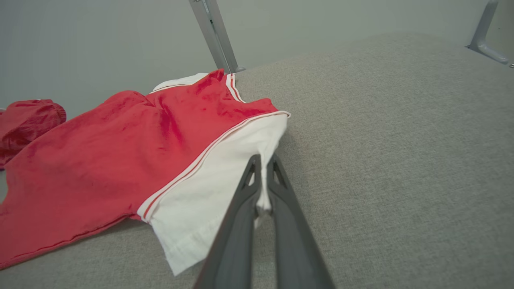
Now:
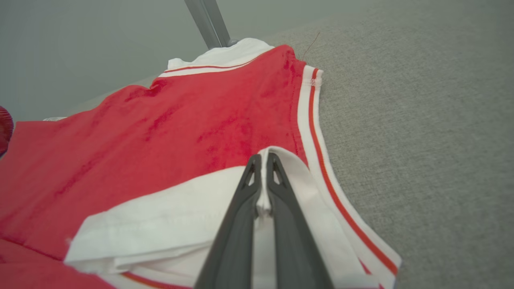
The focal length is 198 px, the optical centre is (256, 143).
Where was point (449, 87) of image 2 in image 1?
[370, 91]
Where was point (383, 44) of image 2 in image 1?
[338, 68]
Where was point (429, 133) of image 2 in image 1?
[353, 113]
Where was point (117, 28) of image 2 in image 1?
[147, 54]
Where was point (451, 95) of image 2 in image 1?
[370, 95]
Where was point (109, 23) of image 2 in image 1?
[141, 50]
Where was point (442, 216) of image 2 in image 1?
[351, 149]
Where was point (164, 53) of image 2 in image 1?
[183, 75]
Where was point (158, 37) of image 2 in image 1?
[179, 62]
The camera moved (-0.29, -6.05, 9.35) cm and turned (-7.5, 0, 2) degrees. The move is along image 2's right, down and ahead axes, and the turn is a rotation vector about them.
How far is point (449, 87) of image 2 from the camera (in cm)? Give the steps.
In image 1: (370, 91)
Lens distortion: too large to triangulate
Estimated depth ~ 14.1 cm
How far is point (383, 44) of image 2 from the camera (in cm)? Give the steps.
In image 1: (338, 68)
Lens distortion: small
Corrected for the turn = (338, 68) rotated by (7.5, 0, -2) degrees = (340, 34)
Shift in x = 340 - 383 = -43 px
Pixels from centre = 340 - 256 = 84 px
Depth = (focal length * move right - pixels from centre * move ahead) / shift = (198 * (-0.29) - 84 * 9.35) / (-43) = (-57.42 - 785.4) / (-43) = -842.82 / (-43) = 19.6 cm
